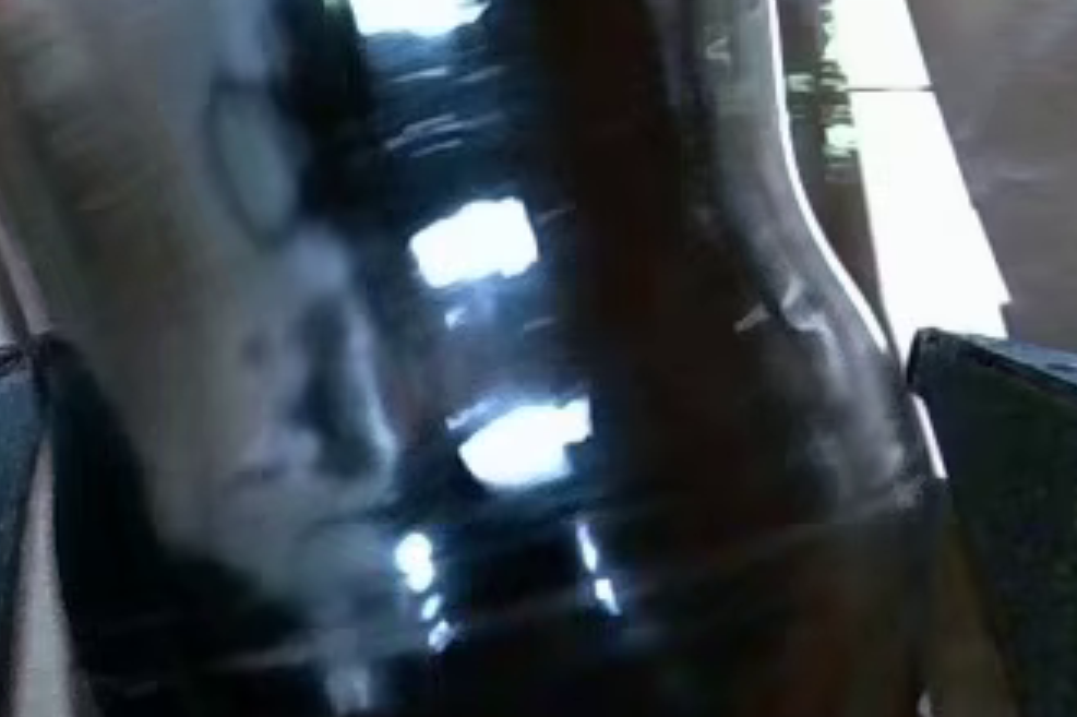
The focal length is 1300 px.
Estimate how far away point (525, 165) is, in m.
0.081
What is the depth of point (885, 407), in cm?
9.2
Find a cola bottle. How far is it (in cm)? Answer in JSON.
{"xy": [492, 509], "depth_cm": 7.8}
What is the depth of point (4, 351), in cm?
9.7
